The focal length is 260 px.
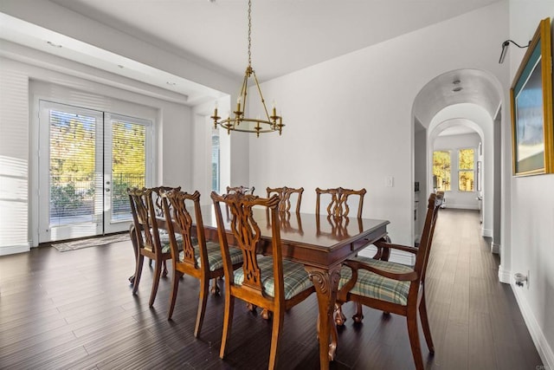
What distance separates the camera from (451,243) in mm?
4609

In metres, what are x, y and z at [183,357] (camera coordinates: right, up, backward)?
(-0.60, -1.11, -1.68)

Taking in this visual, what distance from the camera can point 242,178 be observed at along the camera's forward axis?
518 centimetres

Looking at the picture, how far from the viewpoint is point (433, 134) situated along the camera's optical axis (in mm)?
6648

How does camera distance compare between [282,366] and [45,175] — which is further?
[45,175]

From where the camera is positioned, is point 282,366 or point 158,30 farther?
point 158,30

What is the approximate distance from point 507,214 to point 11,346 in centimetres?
445

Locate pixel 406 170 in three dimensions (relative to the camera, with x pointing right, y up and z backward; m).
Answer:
(1.71, 0.19, -3.45)

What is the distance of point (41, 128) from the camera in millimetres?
4316

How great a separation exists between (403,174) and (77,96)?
5.55 metres

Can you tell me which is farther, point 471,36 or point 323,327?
point 471,36

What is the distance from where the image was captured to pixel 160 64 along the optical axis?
3885 millimetres

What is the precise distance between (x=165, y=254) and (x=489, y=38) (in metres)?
4.12

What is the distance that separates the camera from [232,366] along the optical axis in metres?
1.60

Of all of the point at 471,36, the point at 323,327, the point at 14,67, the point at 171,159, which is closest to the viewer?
the point at 323,327

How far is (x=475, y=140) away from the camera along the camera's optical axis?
977 cm

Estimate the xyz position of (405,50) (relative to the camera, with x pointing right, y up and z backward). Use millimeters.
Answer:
(1709, 1784, -3465)

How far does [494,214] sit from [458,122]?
305cm

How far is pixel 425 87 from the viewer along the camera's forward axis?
11.0ft

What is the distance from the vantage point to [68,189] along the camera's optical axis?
4.62 m

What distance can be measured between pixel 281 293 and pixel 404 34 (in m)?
3.67

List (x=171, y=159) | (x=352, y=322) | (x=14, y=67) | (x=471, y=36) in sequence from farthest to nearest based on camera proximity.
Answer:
(x=171, y=159), (x=14, y=67), (x=471, y=36), (x=352, y=322)

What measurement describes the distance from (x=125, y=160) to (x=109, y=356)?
178 inches
